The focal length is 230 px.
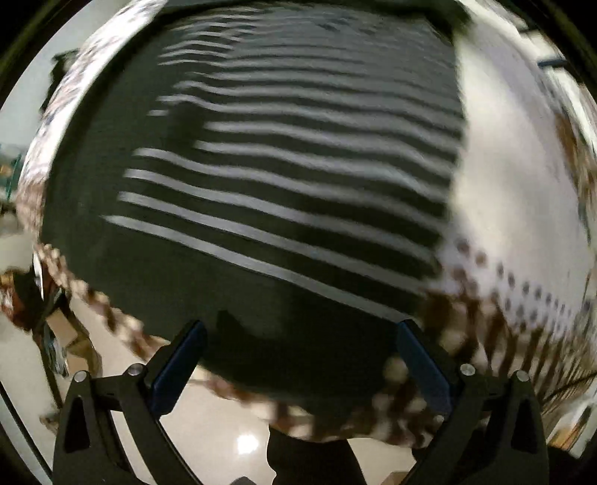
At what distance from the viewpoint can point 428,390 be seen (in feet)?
0.225

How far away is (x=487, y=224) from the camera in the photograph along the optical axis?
109 millimetres

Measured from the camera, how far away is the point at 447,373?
0.062 metres

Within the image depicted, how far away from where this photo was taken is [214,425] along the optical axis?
21.91 inches

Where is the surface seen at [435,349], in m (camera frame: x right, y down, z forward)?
(0.058, 0.041, 0.078)

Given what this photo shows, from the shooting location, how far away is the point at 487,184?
0.110 meters

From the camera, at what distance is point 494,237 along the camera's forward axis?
0.354 ft

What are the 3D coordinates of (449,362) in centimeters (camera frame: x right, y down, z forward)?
(6.0, 4.3, 6.8)

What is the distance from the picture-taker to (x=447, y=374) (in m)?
0.062

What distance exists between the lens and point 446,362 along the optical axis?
0.068m

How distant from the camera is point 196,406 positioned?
1.861 feet

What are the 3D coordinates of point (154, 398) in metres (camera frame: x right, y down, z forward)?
(-0.049, 0.050, 0.055)
